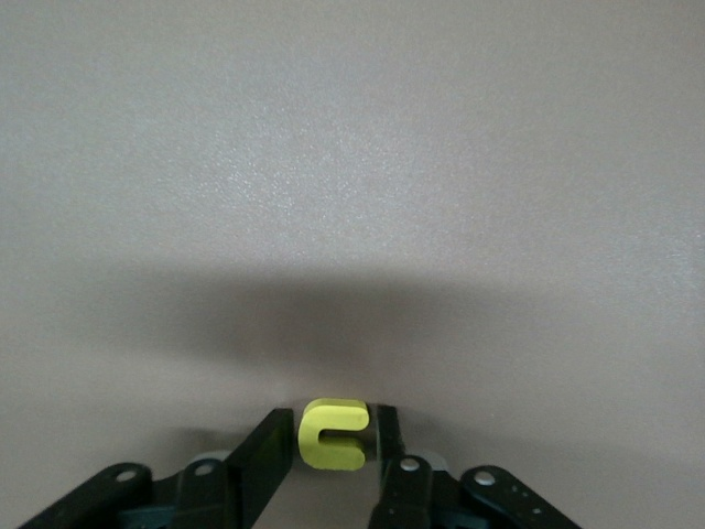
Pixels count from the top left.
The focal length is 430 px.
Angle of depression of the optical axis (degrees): 86
